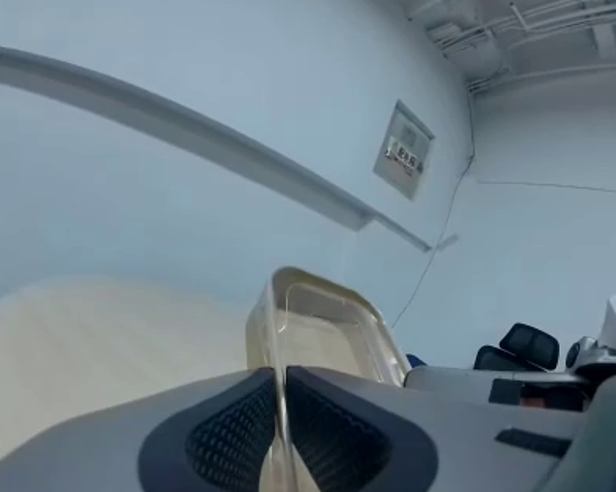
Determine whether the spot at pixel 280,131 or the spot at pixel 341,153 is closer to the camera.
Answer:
the spot at pixel 280,131
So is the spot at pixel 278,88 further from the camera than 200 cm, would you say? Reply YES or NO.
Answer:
NO
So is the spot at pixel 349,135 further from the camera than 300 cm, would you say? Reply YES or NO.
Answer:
NO
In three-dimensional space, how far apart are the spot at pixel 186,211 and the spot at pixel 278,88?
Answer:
74.4 cm
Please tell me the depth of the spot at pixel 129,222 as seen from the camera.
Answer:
92.7 cm
